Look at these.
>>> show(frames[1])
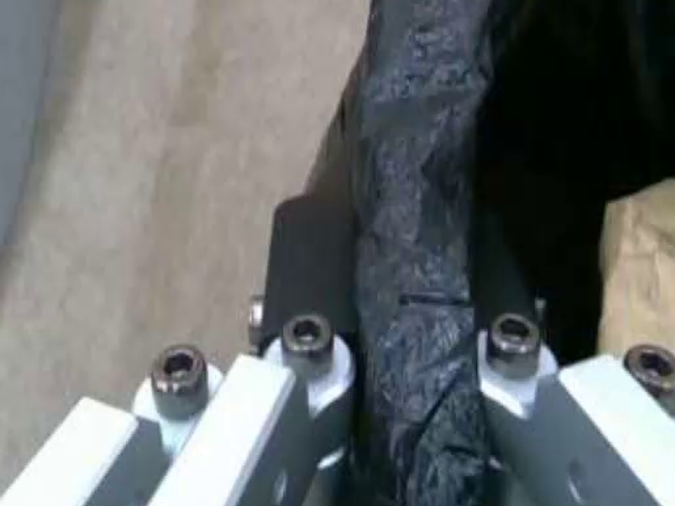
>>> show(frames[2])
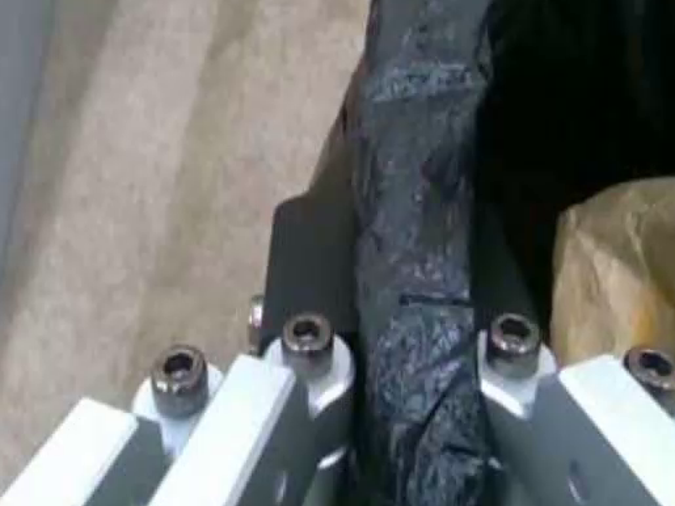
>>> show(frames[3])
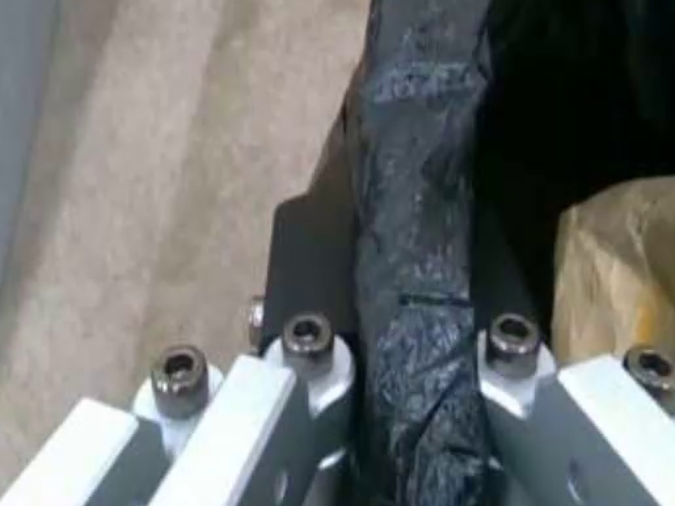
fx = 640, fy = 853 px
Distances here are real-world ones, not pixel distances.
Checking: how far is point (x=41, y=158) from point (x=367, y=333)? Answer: 22.7 in
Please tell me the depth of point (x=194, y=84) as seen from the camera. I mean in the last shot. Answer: 24.3 in
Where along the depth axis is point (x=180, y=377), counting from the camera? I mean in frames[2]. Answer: 3.8 in
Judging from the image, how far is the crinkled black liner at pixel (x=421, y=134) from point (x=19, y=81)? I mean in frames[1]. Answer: 22.6 in
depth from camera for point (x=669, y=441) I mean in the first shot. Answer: 3.0 in
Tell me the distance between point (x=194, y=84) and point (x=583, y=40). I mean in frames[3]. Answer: 19.2 in
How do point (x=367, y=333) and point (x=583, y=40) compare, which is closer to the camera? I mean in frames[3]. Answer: Point (x=367, y=333)
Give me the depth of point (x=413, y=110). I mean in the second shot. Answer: 4.2 in
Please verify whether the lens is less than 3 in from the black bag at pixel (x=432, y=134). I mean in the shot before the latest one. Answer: No
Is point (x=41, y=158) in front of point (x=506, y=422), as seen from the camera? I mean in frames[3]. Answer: No
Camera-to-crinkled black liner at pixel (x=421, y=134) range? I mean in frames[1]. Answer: 4.1 in
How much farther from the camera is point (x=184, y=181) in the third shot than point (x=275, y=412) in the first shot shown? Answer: 19.1 in
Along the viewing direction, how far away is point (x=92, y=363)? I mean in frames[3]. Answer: 19.9 in
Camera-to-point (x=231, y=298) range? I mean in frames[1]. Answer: 20.6 in
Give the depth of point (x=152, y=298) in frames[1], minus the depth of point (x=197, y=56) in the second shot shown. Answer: -4.1 in
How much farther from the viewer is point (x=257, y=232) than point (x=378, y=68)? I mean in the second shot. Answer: 17.0 in
